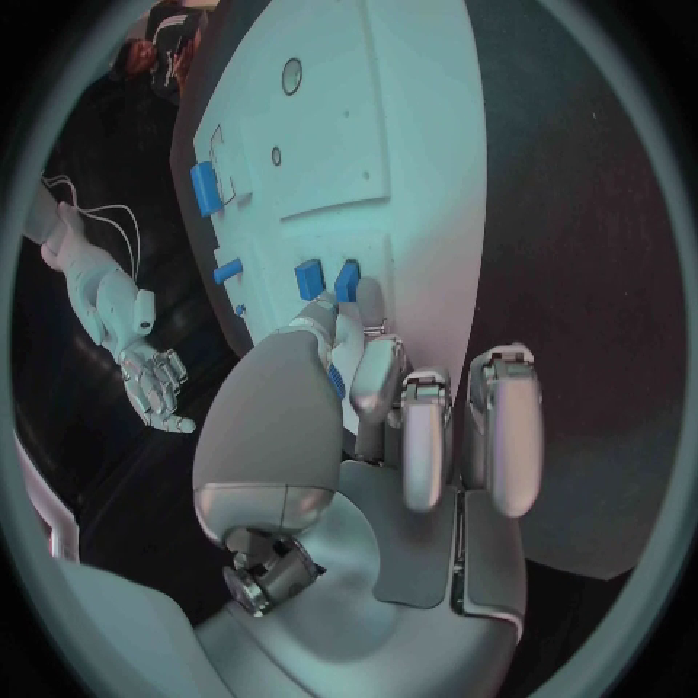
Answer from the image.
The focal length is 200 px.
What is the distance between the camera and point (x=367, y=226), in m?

0.114 meters

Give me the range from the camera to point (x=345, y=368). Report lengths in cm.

20.6 centimeters

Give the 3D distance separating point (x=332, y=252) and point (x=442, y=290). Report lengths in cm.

7.8 centimeters

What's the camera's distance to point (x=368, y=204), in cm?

10.6 centimeters

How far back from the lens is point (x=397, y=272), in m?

0.117 meters

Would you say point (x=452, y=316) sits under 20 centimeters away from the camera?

yes

